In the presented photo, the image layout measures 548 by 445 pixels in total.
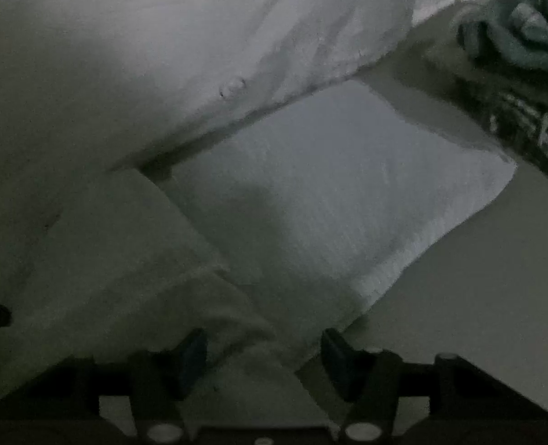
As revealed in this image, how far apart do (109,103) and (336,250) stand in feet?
0.831

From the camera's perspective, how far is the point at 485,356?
0.150 metres

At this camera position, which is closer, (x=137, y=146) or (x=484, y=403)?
(x=484, y=403)

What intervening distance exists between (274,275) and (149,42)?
24.2 cm

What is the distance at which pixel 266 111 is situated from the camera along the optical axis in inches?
14.86

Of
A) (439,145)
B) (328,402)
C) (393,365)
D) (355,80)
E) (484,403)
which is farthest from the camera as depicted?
(355,80)

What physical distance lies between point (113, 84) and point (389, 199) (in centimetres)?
27.0

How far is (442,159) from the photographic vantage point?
0.270 metres

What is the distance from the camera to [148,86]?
0.299 meters

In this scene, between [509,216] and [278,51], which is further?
[278,51]

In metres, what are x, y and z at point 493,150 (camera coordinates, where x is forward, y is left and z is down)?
(0.265, -0.206, -0.073)

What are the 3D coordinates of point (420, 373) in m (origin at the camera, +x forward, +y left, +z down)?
(0.078, -0.040, 0.040)

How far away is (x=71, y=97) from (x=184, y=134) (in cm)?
12.9

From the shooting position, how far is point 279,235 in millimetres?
251

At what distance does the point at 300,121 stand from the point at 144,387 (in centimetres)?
32.9

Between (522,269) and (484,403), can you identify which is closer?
(484,403)

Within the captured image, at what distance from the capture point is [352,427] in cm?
5.2

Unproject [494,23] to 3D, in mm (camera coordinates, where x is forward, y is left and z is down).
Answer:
(208, -190, -177)

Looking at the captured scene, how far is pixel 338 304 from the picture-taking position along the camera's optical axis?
0.202 metres

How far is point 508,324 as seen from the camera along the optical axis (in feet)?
0.516

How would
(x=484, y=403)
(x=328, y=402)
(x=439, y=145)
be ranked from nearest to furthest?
(x=484, y=403), (x=328, y=402), (x=439, y=145)

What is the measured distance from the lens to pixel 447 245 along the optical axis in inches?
8.28

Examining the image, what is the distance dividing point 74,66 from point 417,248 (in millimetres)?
328
